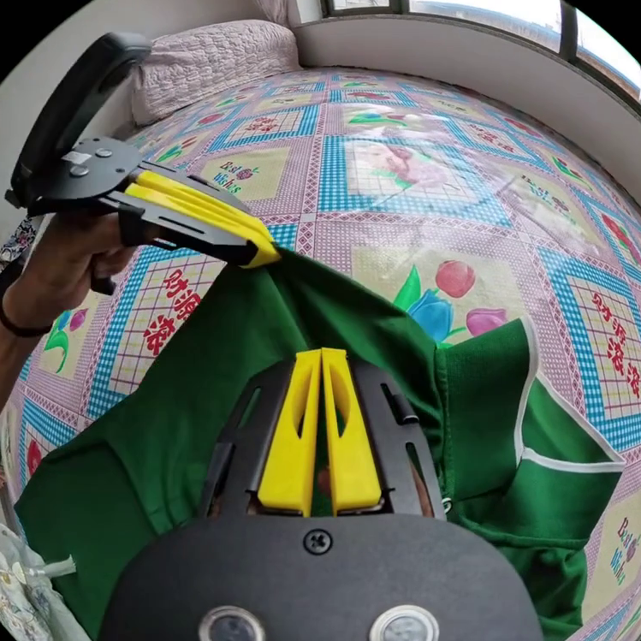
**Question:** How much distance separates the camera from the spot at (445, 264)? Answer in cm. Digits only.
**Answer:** 23.8

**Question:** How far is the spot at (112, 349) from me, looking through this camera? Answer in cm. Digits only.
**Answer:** 24.7

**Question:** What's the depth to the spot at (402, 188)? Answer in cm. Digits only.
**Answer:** 31.0

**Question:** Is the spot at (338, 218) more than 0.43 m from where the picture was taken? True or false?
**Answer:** false

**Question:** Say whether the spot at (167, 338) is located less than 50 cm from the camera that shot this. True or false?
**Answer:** true

